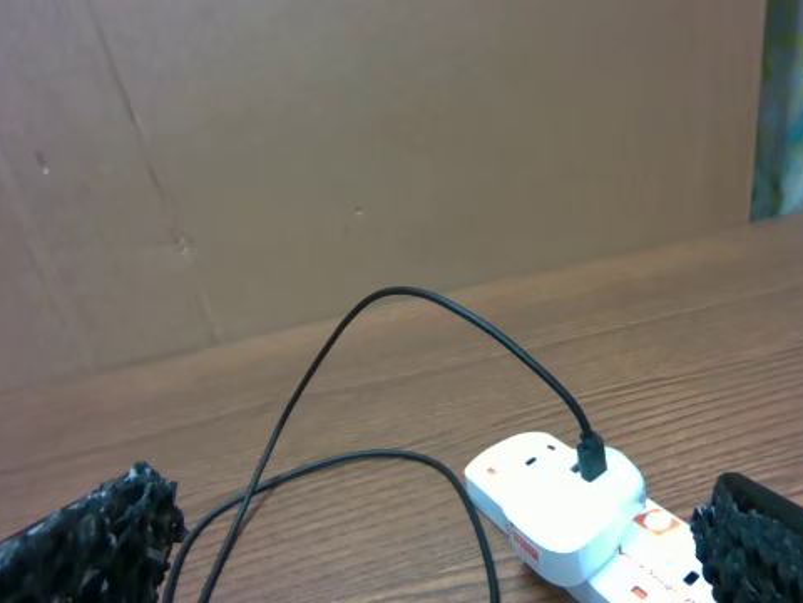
the black plug lateral displacement - right 7 centimetres
the black plug depth estimate - 26 centimetres
